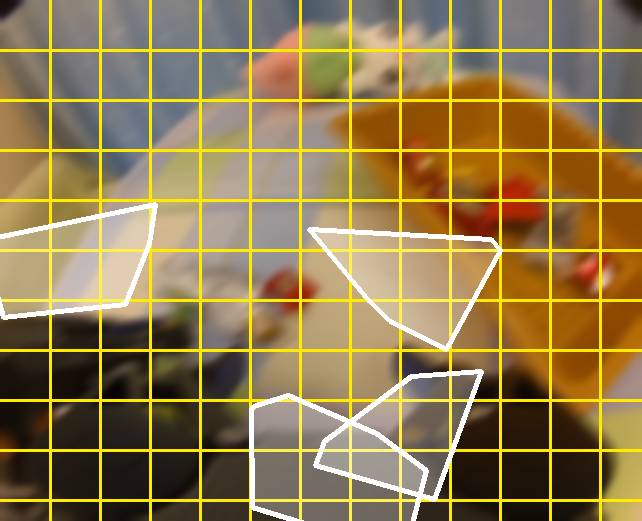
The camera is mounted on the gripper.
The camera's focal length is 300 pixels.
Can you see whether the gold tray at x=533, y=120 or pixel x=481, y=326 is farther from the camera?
the gold tray at x=533, y=120

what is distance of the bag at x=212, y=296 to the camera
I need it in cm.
22.1 cm

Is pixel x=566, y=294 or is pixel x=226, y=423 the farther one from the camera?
pixel x=566, y=294

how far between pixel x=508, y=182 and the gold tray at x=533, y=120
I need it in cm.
11.0 cm

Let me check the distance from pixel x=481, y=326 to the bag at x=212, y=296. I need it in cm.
19.5 cm

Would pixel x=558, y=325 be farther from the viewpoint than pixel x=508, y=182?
no

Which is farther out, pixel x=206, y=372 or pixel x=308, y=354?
pixel x=308, y=354

